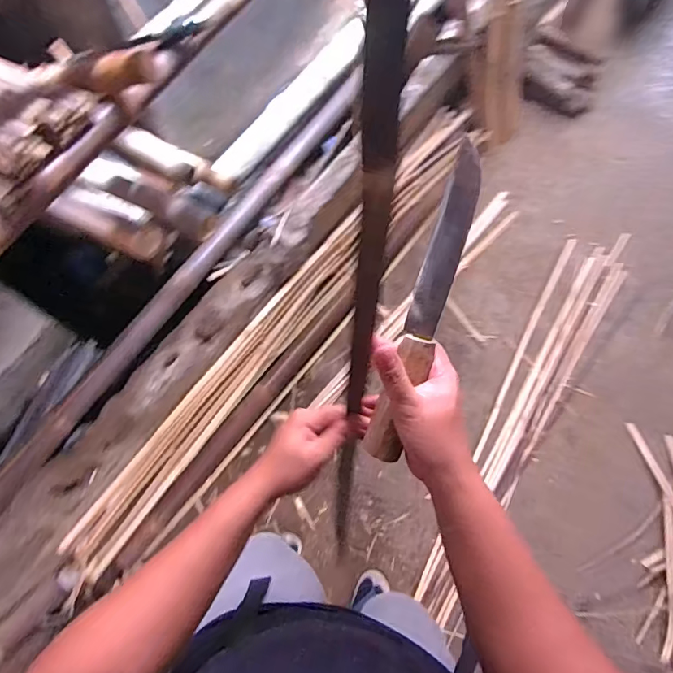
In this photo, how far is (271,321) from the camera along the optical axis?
1547mm

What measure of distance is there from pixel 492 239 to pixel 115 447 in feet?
4.896

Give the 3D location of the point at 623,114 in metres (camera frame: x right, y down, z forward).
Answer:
(1.266, -0.980, 2.082)

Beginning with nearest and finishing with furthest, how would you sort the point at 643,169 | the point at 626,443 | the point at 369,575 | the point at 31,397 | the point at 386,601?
the point at 386,601
the point at 369,575
the point at 626,443
the point at 31,397
the point at 643,169

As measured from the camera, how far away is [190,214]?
117.0 cm

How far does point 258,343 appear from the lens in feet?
5.034

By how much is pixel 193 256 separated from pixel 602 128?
1.837m

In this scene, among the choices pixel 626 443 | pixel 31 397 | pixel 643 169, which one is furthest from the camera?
pixel 643 169

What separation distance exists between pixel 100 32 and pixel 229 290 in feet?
2.350

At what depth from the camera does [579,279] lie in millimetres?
1782

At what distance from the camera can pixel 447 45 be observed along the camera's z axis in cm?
180.1

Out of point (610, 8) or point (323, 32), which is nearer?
point (323, 32)

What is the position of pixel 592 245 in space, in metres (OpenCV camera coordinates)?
(0.997, -0.356, 1.837)

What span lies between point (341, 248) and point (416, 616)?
1.156 metres

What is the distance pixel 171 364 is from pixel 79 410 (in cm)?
25.7

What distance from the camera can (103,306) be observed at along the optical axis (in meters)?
2.001

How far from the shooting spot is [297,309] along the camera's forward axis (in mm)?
1583

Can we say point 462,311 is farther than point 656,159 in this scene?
No

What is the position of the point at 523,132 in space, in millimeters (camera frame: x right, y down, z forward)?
(795, -868, 2013)

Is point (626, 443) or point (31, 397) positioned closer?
point (626, 443)

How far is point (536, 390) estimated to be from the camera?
1624mm

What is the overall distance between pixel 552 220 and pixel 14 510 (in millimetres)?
1997

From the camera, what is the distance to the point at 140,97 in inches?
35.32
